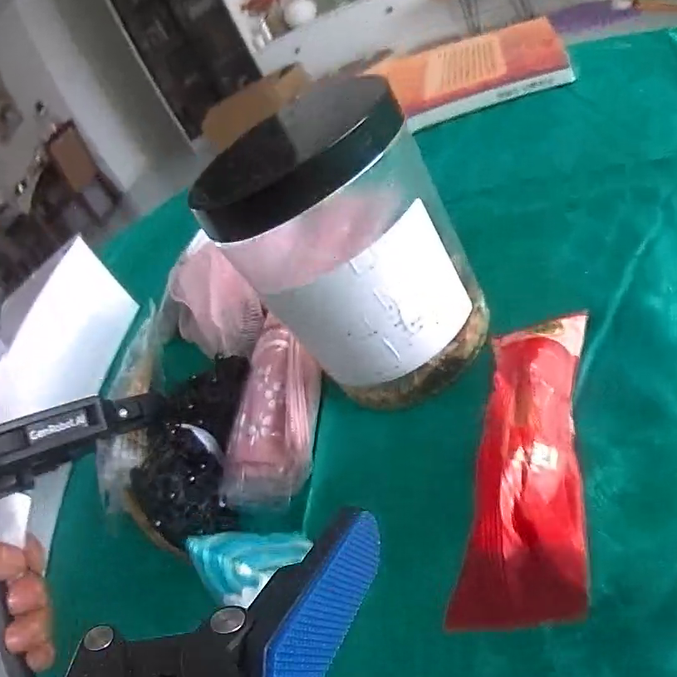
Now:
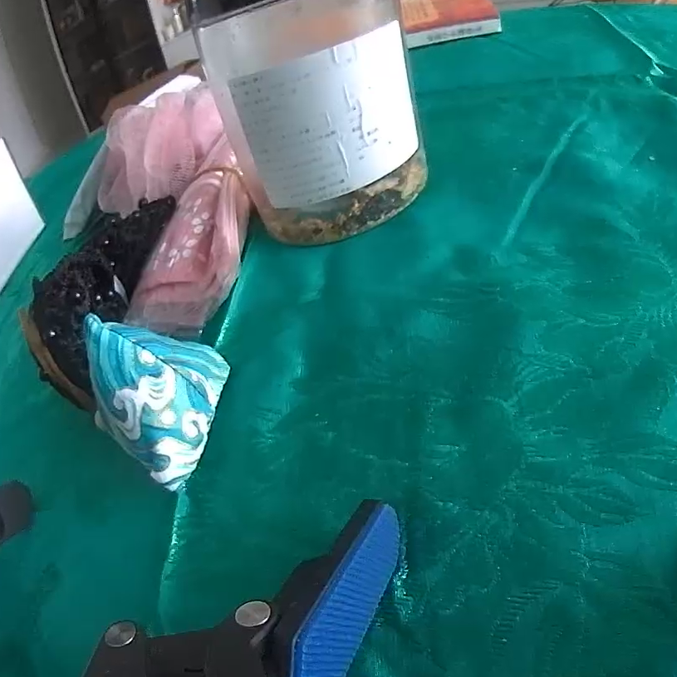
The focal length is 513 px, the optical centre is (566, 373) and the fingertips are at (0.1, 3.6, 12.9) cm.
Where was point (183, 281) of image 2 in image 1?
[266, 461]
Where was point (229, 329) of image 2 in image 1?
[314, 497]
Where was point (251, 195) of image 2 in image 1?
[316, 361]
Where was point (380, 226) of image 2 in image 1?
[443, 392]
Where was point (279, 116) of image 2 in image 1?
[320, 323]
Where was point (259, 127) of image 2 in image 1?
[304, 330]
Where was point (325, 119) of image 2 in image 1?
[364, 322]
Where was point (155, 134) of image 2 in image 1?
[217, 284]
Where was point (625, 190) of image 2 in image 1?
out of view
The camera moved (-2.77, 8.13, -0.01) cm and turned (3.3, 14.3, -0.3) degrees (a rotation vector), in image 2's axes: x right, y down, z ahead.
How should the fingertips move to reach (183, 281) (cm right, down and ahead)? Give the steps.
Match in image 1: (266, 461)
Lens distortion: too large to triangulate
Estimated depth ≈ 15.3 cm
Right of the camera ≈ -14.6 cm
Down from the camera ≈ -3.5 cm
From the fingertips = (right, down, depth) − fingertips = (-14.6, -3.5, 15.3) − (0.1, 3.6, 12.9) = (-14.7, -7.1, 2.4) cm
Between the fingers? no
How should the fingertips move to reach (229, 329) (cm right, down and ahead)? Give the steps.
Match in image 1: (314, 497)
Lens distortion: too large to triangulate
Estimated depth ≈ 16.3 cm
Right of the camera ≈ -12.7 cm
Down from the camera ≈ -1.7 cm
From the fingertips = (right, down, depth) − fingertips = (-12.7, -1.7, 16.3) − (0.1, 3.6, 12.9) = (-12.8, -5.3, 3.4) cm
Between the fingers? no
